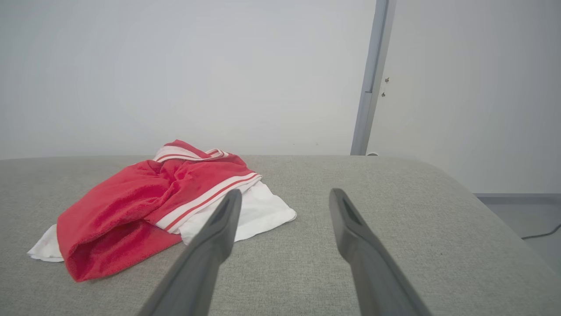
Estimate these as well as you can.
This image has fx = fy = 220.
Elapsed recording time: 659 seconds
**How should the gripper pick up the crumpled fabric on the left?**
Pinch a raised fold gently and lift it slowly so the fabric doesn't snag or drag.

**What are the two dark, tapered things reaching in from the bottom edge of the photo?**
The gripper's fingers

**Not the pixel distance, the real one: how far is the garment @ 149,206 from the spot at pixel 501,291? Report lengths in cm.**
36.8

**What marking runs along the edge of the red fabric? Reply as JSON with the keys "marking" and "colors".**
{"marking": "stripes", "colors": ["red", "white"]}

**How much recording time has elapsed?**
659 seconds

